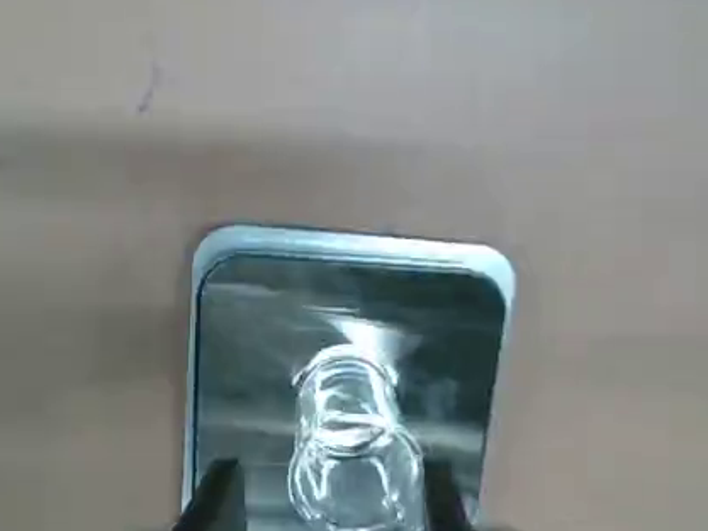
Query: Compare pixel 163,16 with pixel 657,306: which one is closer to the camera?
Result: pixel 163,16
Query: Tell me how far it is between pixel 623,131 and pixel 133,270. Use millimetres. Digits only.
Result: 239
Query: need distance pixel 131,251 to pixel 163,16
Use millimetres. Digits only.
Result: 105
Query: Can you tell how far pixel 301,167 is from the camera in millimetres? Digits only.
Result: 300
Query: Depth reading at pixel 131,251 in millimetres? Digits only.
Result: 304
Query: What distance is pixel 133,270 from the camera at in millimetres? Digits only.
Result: 307
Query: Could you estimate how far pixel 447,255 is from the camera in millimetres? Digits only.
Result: 290
